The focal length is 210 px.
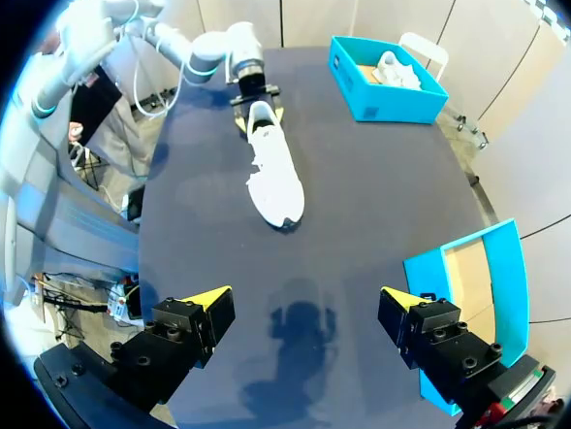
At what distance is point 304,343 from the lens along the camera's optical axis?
0.35 metres

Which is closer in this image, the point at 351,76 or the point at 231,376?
the point at 231,376

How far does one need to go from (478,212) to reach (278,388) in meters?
0.71

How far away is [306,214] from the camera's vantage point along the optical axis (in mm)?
441

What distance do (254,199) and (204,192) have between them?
0.16 m

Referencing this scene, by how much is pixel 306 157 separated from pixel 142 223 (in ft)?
1.58

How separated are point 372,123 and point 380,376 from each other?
26.29 inches

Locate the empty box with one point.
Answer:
(477,288)

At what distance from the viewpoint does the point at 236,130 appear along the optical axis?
54.5cm

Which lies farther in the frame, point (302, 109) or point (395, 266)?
point (302, 109)

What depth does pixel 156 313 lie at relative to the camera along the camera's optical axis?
0.07m

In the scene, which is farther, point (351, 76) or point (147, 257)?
point (351, 76)

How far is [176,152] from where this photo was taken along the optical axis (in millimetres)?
537

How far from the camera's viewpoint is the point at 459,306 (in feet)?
1.07

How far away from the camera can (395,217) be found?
0.42 metres

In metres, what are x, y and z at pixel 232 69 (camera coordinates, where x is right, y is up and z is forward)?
(-0.161, 0.402, 0.453)

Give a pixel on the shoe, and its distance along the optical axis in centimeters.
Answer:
(271, 172), 38.7 centimeters

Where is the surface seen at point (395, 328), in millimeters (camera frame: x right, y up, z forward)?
(56, -61, 85)

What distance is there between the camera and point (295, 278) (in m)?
0.40
